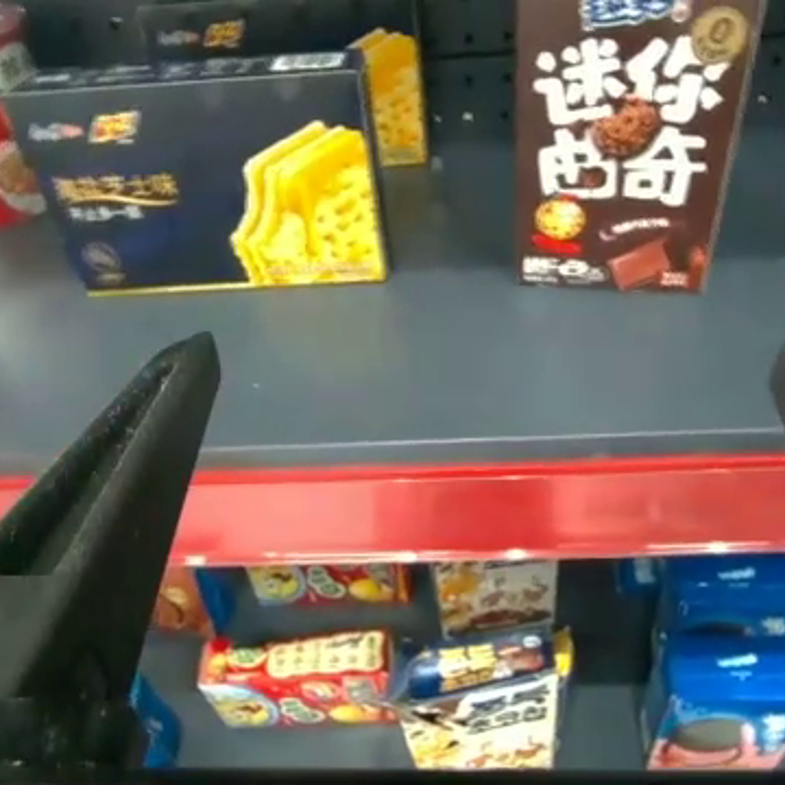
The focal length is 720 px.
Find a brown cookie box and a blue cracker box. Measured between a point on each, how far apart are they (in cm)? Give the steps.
Brown cookie box: pixel (639, 134), depth ≈ 29.4 cm
Blue cracker box: pixel (206, 168), depth ≈ 32.4 cm
Difference in the image plane ≈ 18.8 cm
Depth difference = 32.4 − 29.4 = 3.0 cm
Straight-line distance = √(difference in the image plane² + depth difference²) = √(18.8² + 3.0²) = 19.0 cm
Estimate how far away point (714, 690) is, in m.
0.457
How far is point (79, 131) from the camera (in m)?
0.313
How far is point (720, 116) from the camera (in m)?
0.283
